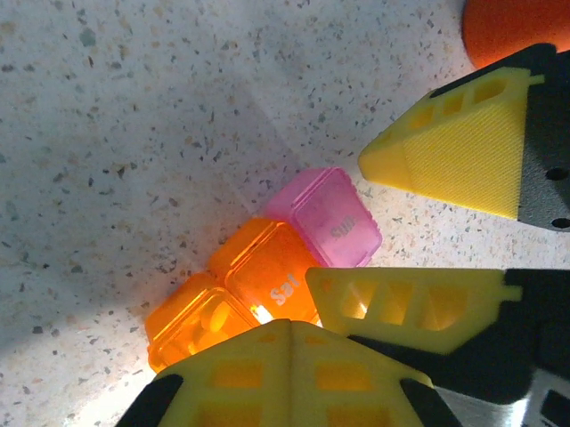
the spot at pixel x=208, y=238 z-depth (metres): 0.124
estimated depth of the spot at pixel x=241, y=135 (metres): 0.127
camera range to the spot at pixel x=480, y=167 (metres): 0.120
